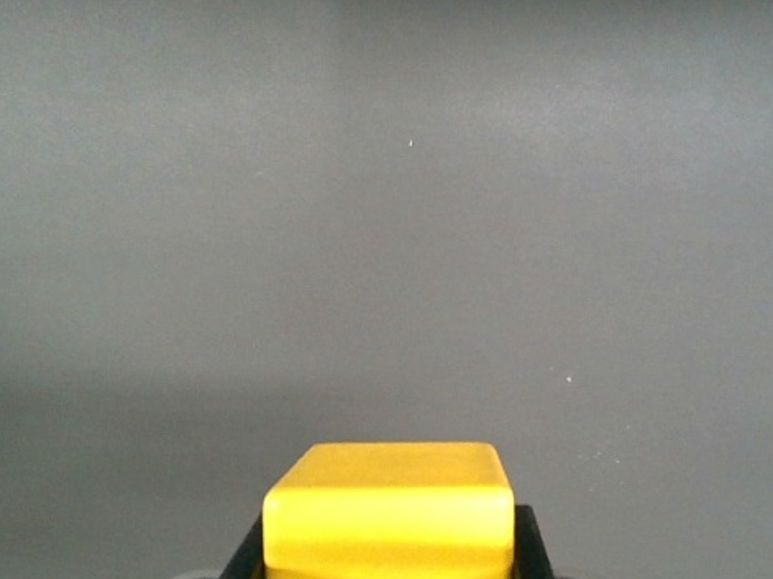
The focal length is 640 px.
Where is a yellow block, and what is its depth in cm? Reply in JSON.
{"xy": [386, 533], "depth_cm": 12.3}
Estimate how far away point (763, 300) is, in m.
0.522
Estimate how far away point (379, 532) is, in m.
0.124
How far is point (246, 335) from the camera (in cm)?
53.7
